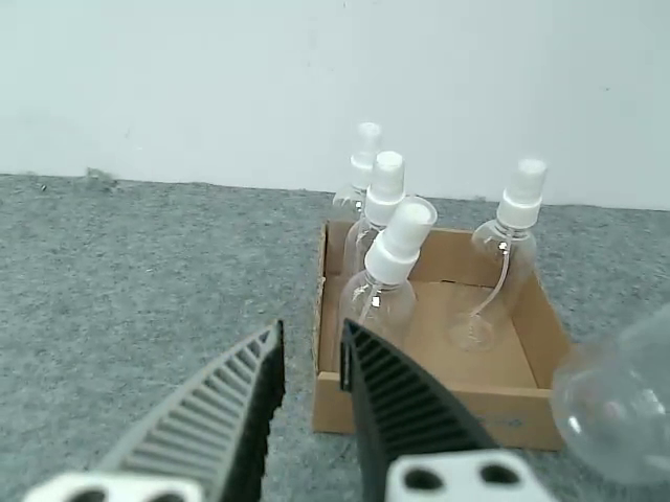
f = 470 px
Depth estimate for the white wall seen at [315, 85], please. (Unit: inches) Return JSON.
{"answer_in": 16.9}
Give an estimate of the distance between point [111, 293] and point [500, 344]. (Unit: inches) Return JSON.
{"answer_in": 11.2}
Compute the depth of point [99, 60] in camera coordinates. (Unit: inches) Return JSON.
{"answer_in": 16.1}
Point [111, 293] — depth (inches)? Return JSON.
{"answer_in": 13.8}
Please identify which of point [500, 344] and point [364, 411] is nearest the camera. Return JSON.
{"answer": "point [364, 411]"}
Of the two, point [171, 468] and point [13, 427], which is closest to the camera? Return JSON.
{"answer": "point [171, 468]"}
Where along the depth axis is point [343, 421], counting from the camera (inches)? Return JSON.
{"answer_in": 10.6}
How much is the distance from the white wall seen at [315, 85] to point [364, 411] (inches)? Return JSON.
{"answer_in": 15.0}
